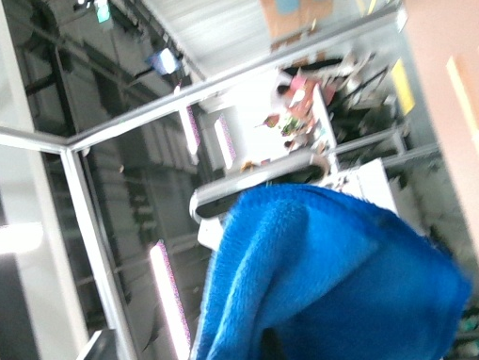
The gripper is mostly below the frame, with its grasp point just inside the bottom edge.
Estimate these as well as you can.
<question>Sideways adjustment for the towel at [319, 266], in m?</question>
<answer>right by 0.049</answer>
